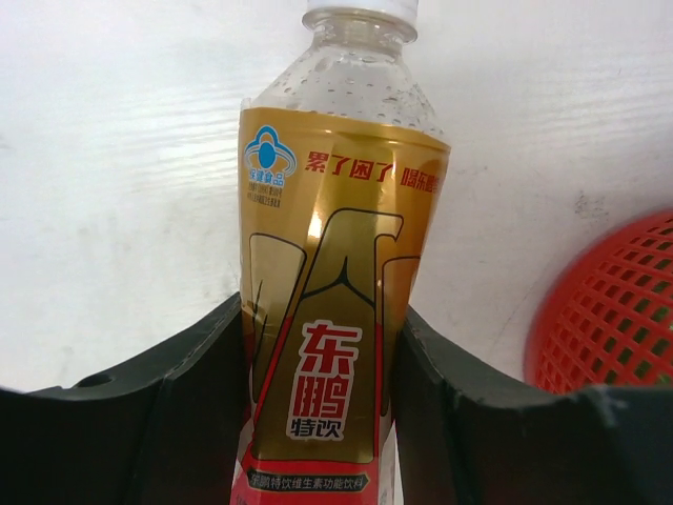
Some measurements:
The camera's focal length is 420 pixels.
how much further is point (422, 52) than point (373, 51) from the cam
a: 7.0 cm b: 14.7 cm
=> a
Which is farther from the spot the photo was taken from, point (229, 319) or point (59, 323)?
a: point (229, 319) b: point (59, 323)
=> b
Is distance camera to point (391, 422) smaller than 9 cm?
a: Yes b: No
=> b
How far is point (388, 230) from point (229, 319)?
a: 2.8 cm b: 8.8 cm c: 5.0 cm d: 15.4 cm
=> c
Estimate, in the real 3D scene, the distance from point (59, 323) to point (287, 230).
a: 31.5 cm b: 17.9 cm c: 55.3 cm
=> b
